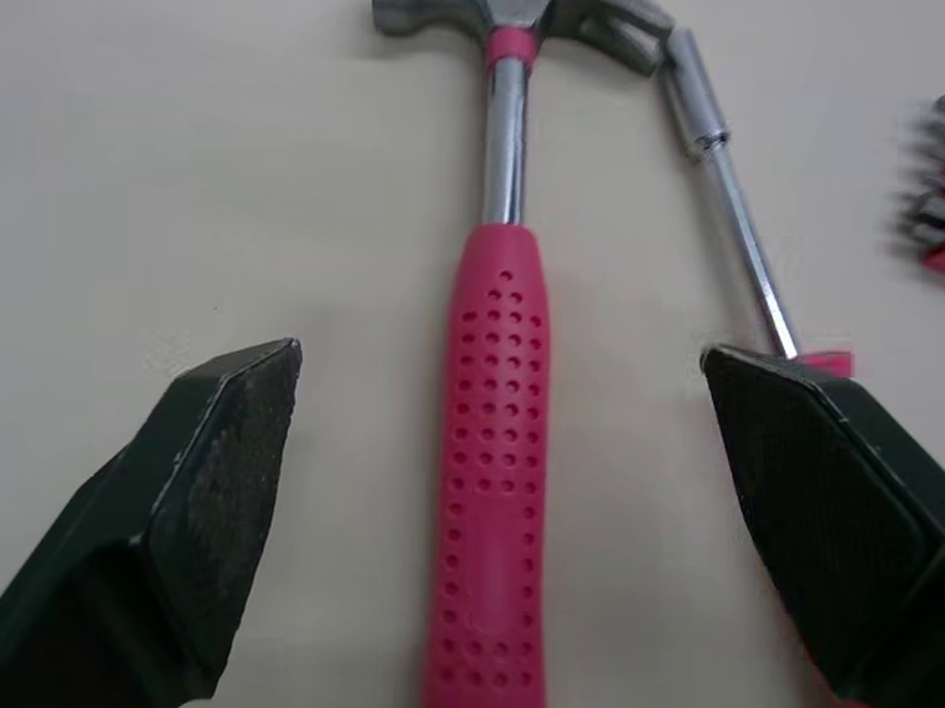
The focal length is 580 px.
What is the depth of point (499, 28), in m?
0.139
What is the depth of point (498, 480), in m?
0.104
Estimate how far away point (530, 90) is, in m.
0.149
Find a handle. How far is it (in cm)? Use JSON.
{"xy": [483, 652], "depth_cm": 9.4}
